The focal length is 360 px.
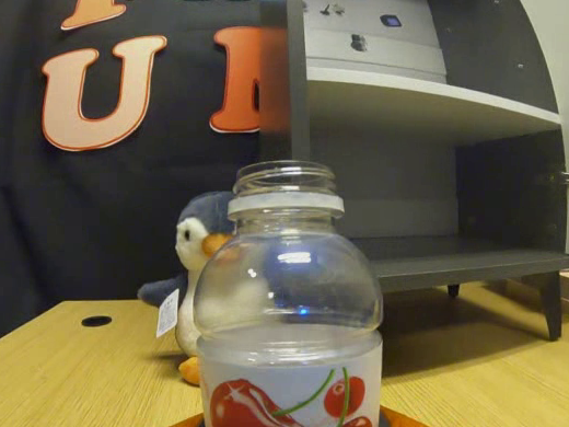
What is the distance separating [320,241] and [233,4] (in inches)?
33.06

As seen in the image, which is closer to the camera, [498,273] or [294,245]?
[294,245]

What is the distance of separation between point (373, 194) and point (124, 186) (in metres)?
0.474

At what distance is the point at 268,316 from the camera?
0.096 metres

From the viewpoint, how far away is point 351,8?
549mm

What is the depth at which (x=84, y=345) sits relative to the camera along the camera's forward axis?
0.401 meters

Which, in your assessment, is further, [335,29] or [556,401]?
[335,29]

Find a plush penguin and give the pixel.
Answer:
(193, 268)

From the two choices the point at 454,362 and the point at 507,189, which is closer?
the point at 454,362

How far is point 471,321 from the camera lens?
439 mm

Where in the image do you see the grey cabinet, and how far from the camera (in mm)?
(434, 110), 346 mm

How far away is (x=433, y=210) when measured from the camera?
0.556 meters

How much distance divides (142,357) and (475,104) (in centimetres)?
50.2

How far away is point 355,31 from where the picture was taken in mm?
551

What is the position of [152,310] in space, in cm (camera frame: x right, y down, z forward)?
(-24.0, 19.2, 57.5)

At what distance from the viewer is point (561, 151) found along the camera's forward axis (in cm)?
32.6

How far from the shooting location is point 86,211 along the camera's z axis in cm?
63.9

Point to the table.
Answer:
[30,405]

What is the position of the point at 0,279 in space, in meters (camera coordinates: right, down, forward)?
(-0.665, 0.144, 0.604)

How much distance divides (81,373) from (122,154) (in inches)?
19.17
